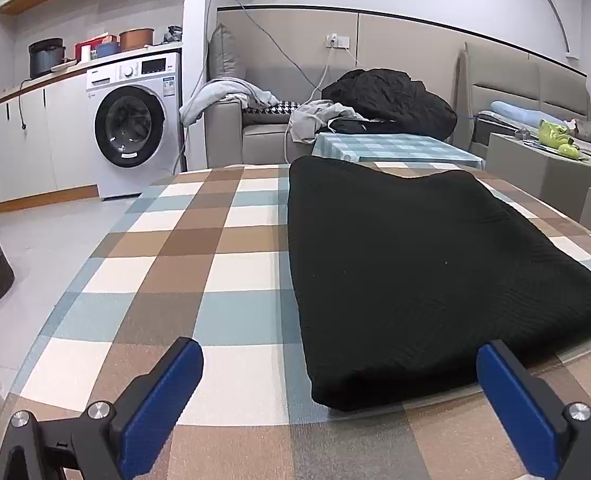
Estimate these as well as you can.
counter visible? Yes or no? yes
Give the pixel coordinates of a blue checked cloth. 394,151
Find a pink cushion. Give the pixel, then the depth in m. There isn't a pink cushion in this view.
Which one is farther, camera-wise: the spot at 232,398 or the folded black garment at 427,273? The folded black garment at 427,273, I'd say.
